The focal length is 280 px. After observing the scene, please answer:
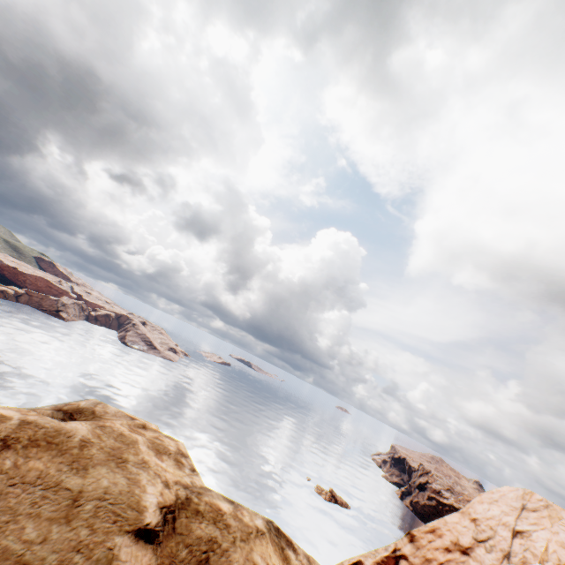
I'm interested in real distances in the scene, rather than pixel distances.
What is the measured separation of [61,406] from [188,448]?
76.0m

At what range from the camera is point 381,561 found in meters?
49.3

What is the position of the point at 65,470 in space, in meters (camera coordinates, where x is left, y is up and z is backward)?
(2.48, -2.16, -3.23)

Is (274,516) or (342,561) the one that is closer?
(342,561)

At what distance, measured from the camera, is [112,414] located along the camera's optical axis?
5000 mm

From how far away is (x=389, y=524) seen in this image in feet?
262

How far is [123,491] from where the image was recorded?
313 cm

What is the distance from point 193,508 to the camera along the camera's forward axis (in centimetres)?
327

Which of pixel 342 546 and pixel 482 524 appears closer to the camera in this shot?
pixel 482 524

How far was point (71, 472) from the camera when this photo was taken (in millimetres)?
3236

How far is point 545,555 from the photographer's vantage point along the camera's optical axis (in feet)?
113

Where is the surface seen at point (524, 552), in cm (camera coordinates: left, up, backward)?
(-3276, -3646, -3819)

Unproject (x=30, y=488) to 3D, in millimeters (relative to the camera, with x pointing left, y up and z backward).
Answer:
(2635, -2155, -2953)

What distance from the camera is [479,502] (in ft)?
162

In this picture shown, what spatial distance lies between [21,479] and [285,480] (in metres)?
89.1

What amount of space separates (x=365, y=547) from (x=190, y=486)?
83.0m

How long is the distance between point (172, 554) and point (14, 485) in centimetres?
180

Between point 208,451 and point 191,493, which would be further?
point 208,451

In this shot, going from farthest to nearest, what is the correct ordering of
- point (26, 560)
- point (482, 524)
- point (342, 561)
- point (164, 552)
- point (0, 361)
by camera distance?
point (0, 361), point (342, 561), point (482, 524), point (164, 552), point (26, 560)

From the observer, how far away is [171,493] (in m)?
3.37

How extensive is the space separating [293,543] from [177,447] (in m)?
2.12

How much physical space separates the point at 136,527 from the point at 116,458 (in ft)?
3.69

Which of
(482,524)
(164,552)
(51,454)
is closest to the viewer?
(164,552)
